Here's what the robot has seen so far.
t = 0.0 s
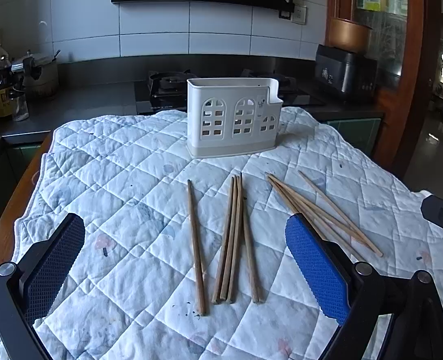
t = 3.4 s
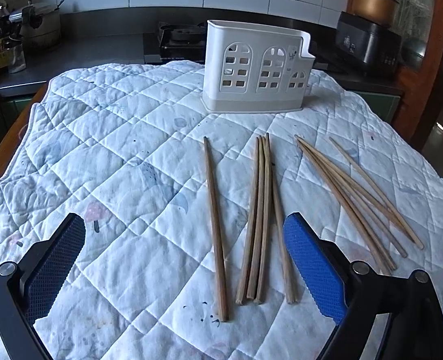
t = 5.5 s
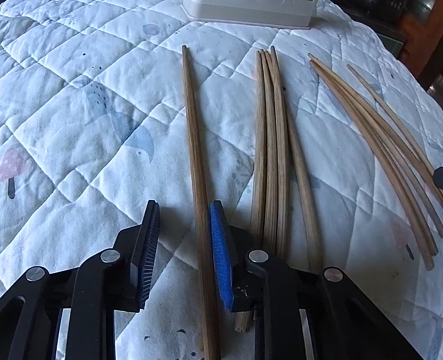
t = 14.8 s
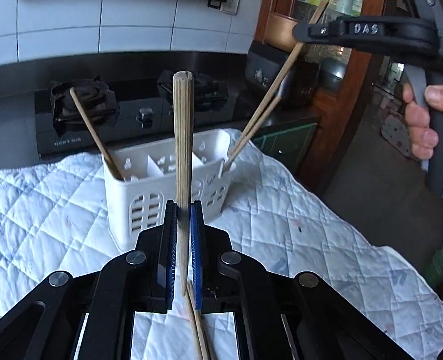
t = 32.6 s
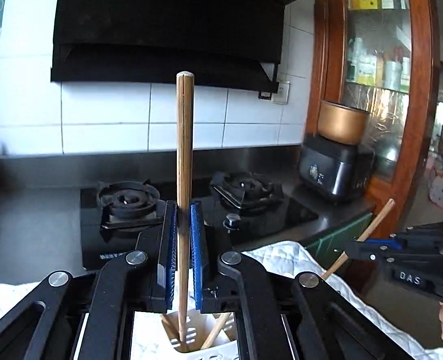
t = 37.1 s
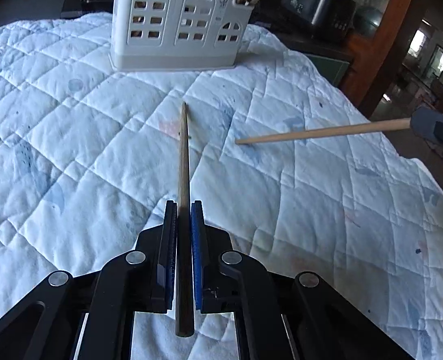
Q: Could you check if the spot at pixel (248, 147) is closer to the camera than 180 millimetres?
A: no
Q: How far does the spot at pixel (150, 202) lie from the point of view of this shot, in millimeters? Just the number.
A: 184
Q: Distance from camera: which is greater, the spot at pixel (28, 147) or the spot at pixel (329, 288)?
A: spot at pixel (28, 147)
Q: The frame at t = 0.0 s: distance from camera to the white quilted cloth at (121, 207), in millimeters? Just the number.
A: 354
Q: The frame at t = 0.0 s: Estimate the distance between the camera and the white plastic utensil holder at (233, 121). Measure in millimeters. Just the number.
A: 466
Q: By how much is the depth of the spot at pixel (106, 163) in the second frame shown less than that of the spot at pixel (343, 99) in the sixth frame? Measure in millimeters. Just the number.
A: 143
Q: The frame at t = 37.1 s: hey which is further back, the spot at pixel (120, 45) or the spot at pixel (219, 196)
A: spot at pixel (120, 45)
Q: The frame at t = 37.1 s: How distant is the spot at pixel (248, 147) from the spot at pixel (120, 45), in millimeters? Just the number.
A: 199
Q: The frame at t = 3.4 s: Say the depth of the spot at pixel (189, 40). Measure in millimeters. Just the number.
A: 739
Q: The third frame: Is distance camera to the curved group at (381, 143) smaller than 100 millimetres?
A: no
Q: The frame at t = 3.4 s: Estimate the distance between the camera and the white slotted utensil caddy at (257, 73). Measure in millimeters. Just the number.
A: 368
